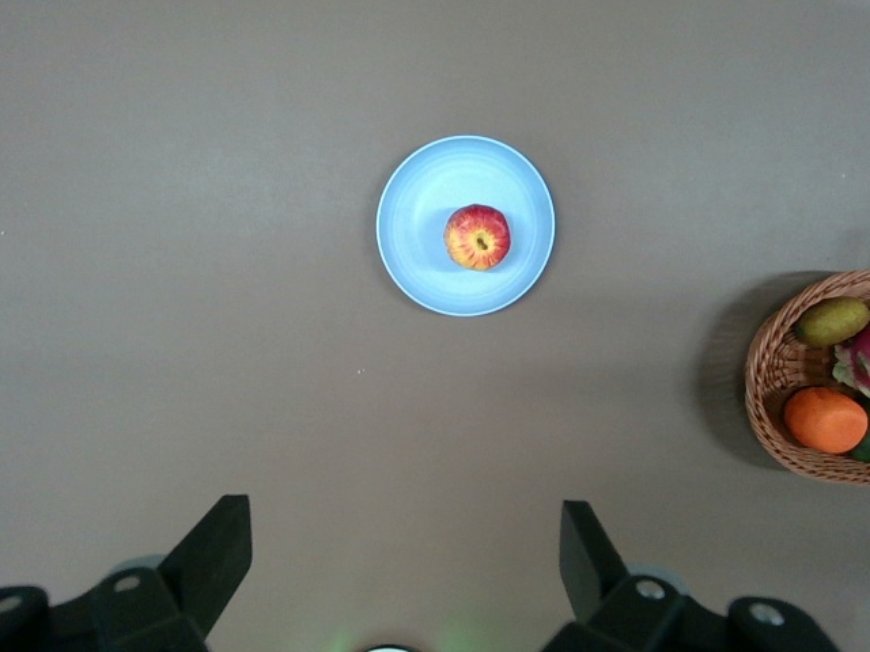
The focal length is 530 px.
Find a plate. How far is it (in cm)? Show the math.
Pixel: (454, 173)
Opposite edges: (465, 136), (465, 315)
Size in the image = 315 - 136 = 179 px
Real size ≈ 19.9 cm
Depth = focal length × real size / size in the image = 530 × 19.9 / 179 = 58.9 cm
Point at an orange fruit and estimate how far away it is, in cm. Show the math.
Pixel: (829, 421)
Opposite edges: (811, 447), (838, 393)
Size in the image = √((838 - 811)² + (447 - 393)²) = 60 px
Real size ≈ 6.6 cm
Depth = focal length × real size / size in the image = 530 × 6.6 / 60 = 58.3 cm
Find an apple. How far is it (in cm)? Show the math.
Pixel: (476, 234)
Opposite edges: (467, 207), (487, 267)
Size in the image = √((487 - 467)² + (267 - 207)²) = 63 px
Real size ≈ 6.7 cm
Depth = focal length × real size / size in the image = 530 × 6.7 / 63 = 56.4 cm
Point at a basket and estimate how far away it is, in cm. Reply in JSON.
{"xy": [783, 366], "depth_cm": 61.6}
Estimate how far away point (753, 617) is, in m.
0.095
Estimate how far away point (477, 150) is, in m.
0.582
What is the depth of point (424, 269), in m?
0.613
